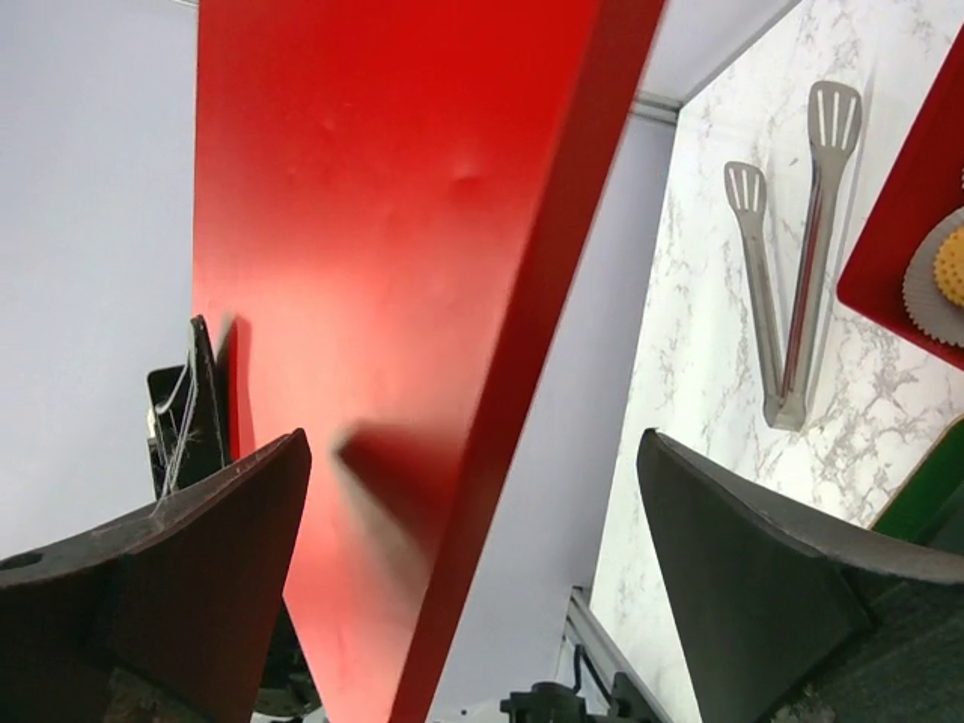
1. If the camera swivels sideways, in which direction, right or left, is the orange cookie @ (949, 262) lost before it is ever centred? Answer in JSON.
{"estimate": "left"}
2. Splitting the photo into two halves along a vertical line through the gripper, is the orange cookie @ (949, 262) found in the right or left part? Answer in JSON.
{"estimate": "right"}
